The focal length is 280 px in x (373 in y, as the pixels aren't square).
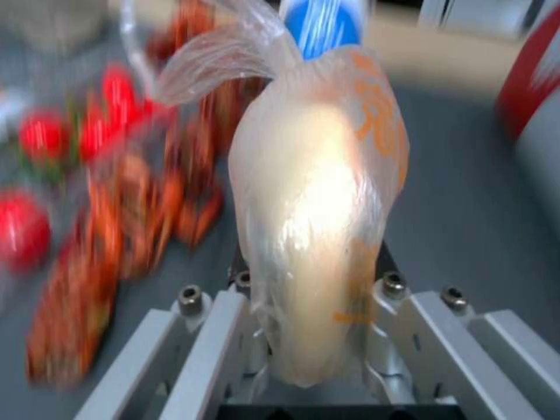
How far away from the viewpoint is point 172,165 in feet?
0.63

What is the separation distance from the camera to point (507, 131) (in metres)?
0.29

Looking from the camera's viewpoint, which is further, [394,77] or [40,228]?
[394,77]

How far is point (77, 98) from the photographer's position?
257 millimetres

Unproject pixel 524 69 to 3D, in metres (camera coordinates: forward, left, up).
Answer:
(0.268, -0.232, 0.101)

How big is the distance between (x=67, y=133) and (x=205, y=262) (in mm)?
133

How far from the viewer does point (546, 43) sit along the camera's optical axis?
238 millimetres

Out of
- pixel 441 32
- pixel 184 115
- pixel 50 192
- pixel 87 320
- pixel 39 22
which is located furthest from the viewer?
pixel 441 32

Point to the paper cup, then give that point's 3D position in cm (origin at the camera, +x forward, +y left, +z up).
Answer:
(324,24), at (24.5, -3.7, 12.1)

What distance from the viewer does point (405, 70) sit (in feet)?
1.23

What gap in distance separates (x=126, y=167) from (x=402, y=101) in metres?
0.28

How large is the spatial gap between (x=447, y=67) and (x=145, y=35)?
422 mm

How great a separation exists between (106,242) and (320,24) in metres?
0.21

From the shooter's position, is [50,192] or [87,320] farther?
[50,192]

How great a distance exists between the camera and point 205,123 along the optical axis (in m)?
0.23

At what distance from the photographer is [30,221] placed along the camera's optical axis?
0.492 ft

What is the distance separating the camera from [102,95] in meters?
0.25

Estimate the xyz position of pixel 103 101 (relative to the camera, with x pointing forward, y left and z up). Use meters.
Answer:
(0.246, 0.155, 0.072)
